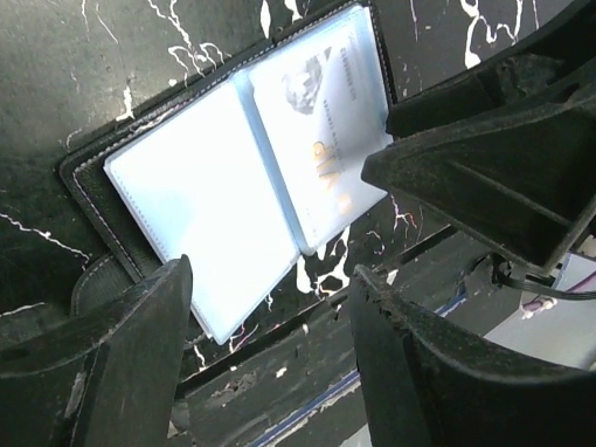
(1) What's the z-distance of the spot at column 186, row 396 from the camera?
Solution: 22.9 centimetres from the camera.
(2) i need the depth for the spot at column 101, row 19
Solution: Looks like 14.8 centimetres.
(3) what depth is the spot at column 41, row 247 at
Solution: Looks like 16.0 centimetres.
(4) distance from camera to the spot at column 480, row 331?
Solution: It's roughly 41.2 centimetres from the lens.
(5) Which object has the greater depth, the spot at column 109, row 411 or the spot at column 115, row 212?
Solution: It's the spot at column 115, row 212.
